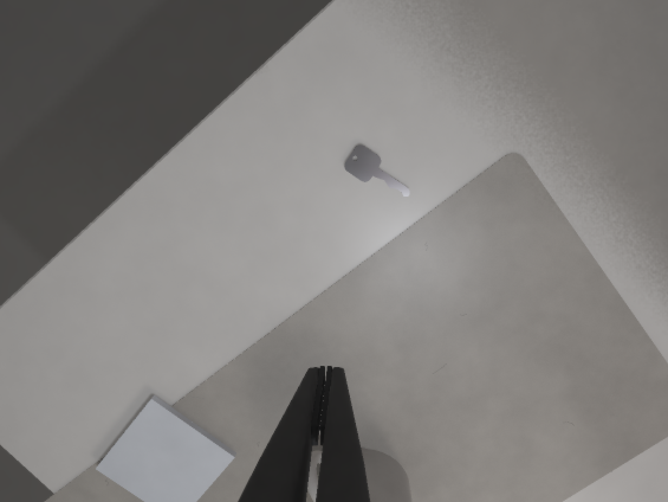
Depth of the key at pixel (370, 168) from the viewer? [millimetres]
422 mm.
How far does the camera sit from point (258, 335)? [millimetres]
463 mm.
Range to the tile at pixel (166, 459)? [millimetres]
486 mm.
